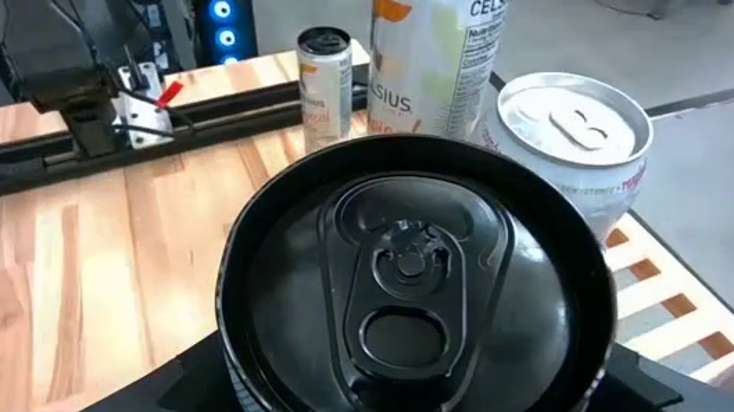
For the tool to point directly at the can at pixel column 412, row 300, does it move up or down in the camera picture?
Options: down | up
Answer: up
